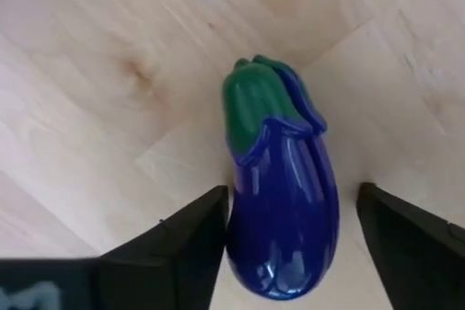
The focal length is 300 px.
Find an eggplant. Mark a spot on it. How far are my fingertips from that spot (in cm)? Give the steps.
Where the fingertips would meet: at (292, 195), depth ≈ 10.9 cm
Eggplant: at (282, 232), depth ≈ 8.3 cm
Forward = object depth - fingertip depth = 8.3 - 10.9 = -2.6 cm
Right of the fingertips ≈ -0.5 cm
Down from the fingertips ≈ 0.6 cm
Straight-line distance = √(forward² + right² + down²) = √((-2.6)² + (-0.5)² + 0.6²) = 2.7 cm
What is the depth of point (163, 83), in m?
0.091
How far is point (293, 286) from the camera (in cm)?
8.6
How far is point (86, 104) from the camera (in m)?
0.096
